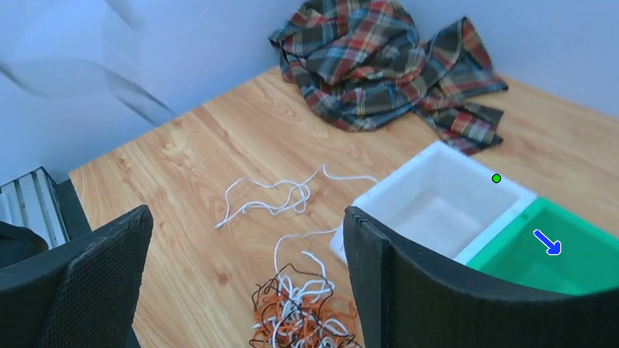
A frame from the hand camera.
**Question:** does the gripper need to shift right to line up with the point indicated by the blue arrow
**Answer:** Yes.

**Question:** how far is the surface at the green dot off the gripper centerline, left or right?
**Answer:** Should be 25.7 cm to the right.

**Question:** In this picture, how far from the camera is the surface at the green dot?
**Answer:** Looks like 39.8 cm.

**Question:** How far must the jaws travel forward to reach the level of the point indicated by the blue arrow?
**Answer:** Approximately 9.7 cm.

